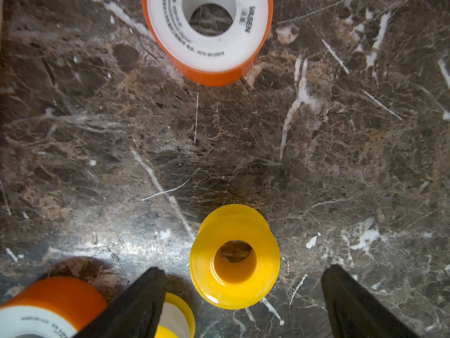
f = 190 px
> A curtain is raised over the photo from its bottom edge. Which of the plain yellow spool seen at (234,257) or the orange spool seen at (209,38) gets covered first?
The plain yellow spool
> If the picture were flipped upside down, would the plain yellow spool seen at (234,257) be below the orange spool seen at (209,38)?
No
